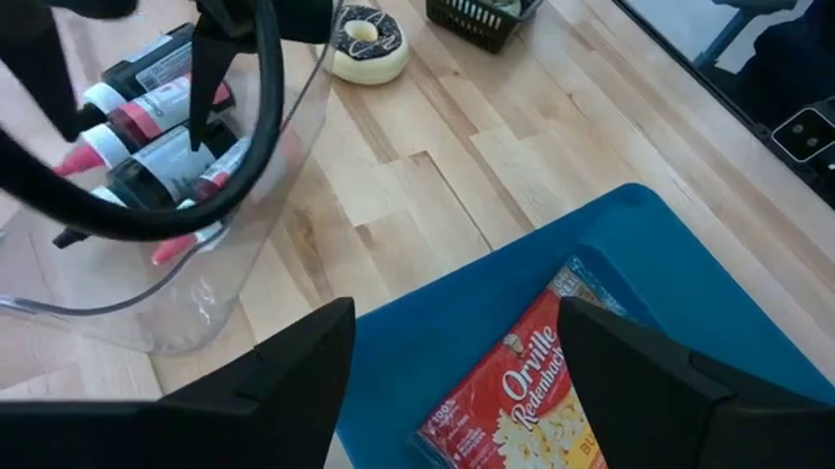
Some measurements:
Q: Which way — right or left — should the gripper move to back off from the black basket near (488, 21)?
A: left
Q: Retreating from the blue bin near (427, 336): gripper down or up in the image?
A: up
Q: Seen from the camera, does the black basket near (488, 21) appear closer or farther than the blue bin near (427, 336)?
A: farther
